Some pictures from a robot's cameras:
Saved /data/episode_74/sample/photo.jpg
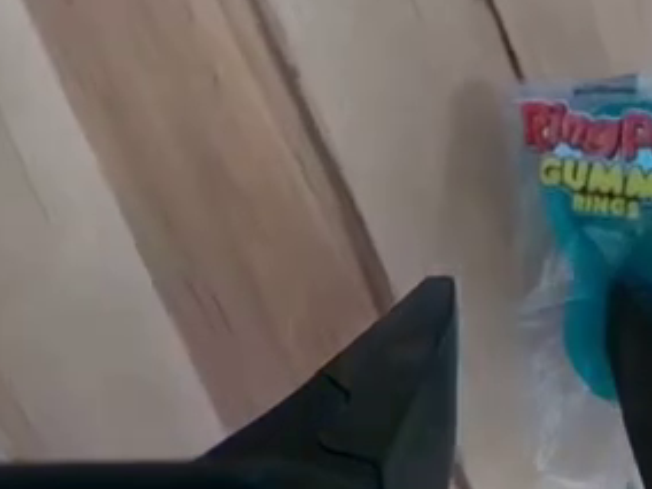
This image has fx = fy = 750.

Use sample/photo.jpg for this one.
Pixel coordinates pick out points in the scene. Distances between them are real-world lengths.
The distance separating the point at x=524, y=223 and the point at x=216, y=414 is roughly 73 mm.
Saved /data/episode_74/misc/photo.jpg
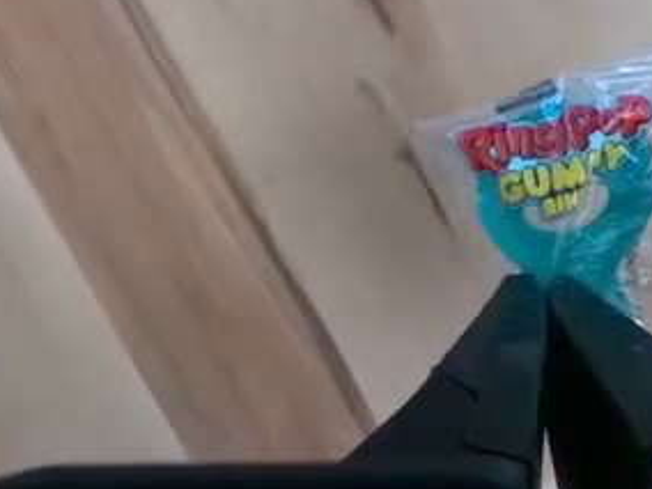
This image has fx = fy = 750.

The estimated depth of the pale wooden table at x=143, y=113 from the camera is 149 mm.
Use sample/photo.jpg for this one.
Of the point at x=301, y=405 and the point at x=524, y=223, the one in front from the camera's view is the point at x=301, y=405.
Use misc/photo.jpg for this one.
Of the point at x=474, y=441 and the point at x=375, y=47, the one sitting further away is the point at x=375, y=47.
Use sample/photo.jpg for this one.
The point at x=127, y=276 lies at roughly 146 mm from the camera.
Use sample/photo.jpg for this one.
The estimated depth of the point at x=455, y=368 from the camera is 93 mm.
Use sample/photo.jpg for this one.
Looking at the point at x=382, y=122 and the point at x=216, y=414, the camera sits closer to the point at x=382, y=122.
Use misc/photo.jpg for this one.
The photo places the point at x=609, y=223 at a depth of 105 mm.
